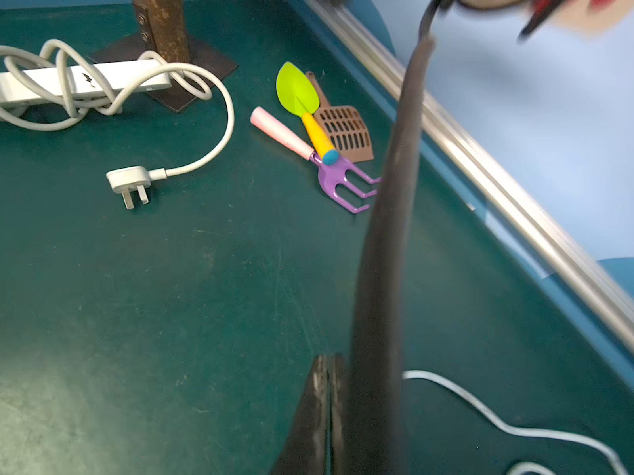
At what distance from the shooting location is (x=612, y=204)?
0.329 m

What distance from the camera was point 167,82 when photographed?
32.5 centimetres

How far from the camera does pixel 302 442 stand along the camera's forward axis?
0.221 ft

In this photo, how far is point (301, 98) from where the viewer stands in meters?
0.445

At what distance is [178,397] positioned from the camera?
0.806 feet

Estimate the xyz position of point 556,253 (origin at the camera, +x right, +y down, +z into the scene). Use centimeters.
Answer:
(32.3, 2.0, 35.2)

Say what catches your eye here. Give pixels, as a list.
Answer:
- cord (388, 247)

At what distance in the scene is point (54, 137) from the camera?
12.30 inches

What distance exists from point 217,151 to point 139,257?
0.142 m

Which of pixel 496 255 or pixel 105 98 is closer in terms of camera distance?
pixel 105 98

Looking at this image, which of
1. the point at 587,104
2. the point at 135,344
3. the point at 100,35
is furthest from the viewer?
the point at 100,35

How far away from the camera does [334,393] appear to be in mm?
83

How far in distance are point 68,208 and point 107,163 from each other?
0.063 meters

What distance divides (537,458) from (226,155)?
507 millimetres

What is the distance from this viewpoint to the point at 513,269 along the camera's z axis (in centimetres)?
42.1

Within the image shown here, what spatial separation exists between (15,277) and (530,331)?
0.596 metres

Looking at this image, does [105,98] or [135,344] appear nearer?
[135,344]

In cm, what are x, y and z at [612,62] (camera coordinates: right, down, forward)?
(33.0, -18.1, 27.7)
